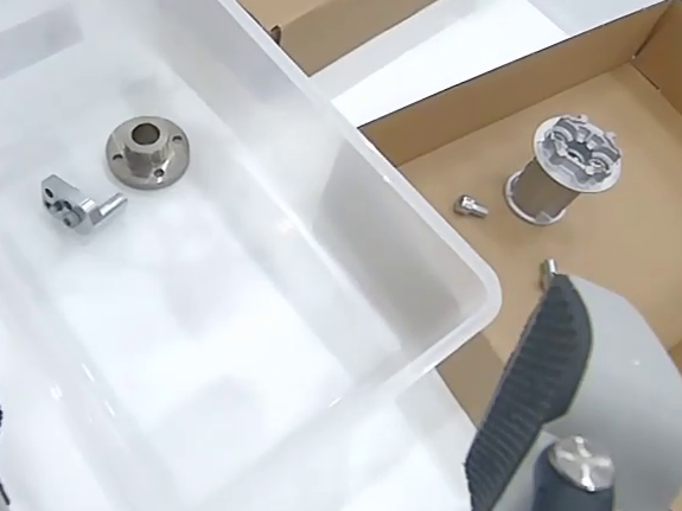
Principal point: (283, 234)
Question: position of the small metal bracket wrt camera, x right, y down, z forward, units metres?
Answer: (-0.117, -0.035, 0.347)

Question: position of the round metal flange wrt camera, x right, y down, z forward, units metres?
Answer: (-0.082, -0.072, 0.367)

Question: What are the coordinates, in metres, of the upright metal cylinder in a camera-centered frame with axes x right, y down, z forward?
Answer: (0.182, -0.057, 0.350)

